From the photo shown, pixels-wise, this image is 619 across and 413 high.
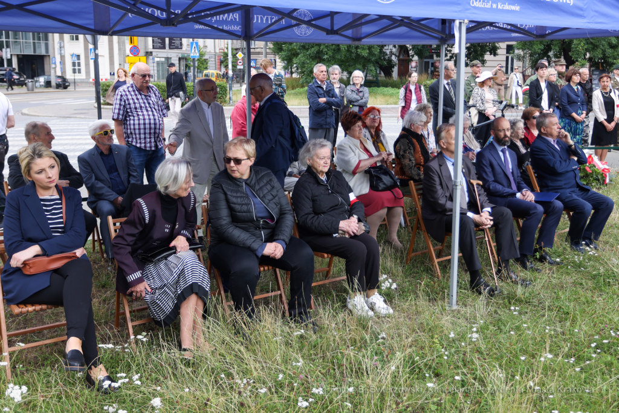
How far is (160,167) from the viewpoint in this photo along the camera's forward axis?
3.87m

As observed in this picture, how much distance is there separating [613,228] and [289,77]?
2933 cm

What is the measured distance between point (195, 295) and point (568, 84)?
924cm

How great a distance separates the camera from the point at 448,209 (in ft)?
16.3

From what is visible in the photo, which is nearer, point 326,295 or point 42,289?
point 42,289

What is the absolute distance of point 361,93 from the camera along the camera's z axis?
10828 millimetres

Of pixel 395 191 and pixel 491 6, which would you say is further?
pixel 395 191

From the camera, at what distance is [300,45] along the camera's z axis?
1170 inches

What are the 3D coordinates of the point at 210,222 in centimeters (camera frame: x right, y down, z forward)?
(-73, 12, 415)

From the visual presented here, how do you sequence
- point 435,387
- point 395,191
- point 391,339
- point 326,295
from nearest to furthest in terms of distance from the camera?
point 435,387 → point 391,339 → point 326,295 → point 395,191

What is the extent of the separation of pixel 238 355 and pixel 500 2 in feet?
10.0

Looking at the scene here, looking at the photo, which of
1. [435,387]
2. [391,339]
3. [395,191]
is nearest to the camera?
[435,387]

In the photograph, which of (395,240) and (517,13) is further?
(395,240)

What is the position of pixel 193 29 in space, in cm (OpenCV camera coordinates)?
(-149, -227, 725)

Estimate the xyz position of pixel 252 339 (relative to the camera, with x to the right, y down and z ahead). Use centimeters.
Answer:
(-36, 84, 356)

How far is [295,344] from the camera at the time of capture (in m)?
3.60

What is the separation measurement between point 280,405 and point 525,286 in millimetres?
2580

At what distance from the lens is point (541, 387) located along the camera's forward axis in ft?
10.6

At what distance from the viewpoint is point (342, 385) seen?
3203mm

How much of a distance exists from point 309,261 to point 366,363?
1.03m

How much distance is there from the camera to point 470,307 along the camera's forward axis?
4293 mm

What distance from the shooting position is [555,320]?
13.4ft

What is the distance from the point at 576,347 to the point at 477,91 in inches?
250
